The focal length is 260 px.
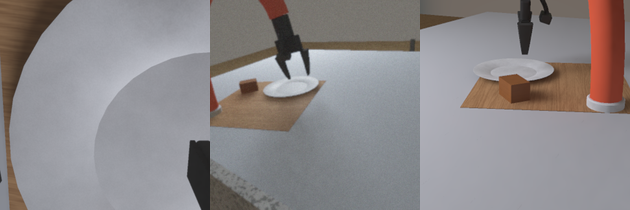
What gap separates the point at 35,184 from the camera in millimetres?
176

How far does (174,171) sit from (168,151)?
0.048 feet

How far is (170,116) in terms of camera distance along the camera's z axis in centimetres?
15.1

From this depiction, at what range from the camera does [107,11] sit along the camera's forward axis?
0.130m

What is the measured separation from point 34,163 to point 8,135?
0.029 m

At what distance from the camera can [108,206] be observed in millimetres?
182

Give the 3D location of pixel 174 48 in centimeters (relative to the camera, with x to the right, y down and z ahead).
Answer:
(3.8, -3.0, 13.6)

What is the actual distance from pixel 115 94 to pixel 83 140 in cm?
3.6

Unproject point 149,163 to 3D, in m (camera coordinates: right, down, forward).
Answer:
(0.029, 0.038, 0.165)

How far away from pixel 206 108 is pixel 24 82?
10.5 centimetres

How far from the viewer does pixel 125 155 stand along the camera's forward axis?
0.545ft

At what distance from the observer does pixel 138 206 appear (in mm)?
178

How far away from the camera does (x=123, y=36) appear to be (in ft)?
0.442

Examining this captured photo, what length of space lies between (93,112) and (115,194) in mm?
62

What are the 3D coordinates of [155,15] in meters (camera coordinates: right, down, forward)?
(0.025, -0.045, 0.128)

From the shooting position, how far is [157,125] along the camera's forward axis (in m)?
0.155

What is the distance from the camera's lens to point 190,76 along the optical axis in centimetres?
14.1
